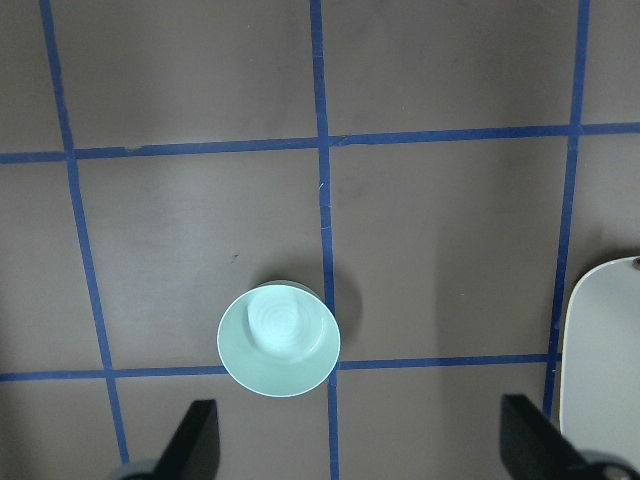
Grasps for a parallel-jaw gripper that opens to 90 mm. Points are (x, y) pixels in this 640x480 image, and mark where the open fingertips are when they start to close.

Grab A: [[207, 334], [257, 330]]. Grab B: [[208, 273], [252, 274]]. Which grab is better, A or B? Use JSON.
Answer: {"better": "A", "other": "slips"}

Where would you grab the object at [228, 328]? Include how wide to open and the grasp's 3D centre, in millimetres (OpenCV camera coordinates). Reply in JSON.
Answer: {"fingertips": [[213, 321], [251, 328]], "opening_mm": 39, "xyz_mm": [-96, 90, 476]}

